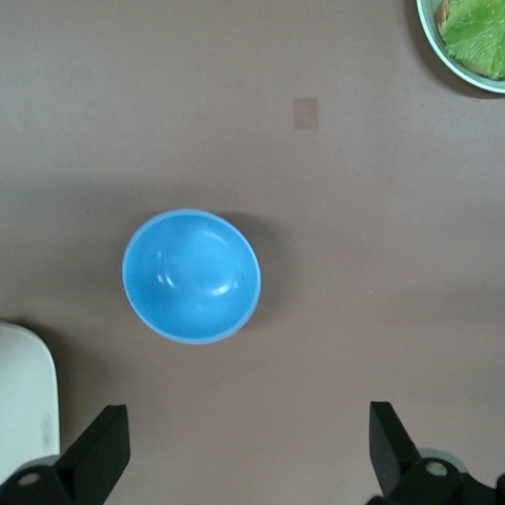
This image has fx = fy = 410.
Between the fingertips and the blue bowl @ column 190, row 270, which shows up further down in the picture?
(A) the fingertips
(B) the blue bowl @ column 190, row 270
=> (A) the fingertips
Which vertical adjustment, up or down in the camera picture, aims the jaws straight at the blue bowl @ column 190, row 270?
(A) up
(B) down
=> (A) up
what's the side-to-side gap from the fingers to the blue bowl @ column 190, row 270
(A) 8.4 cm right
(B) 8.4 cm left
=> (B) 8.4 cm left
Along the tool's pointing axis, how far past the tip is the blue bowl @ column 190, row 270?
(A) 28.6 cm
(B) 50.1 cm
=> (A) 28.6 cm
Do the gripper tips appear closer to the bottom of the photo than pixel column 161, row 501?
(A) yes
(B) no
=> (B) no
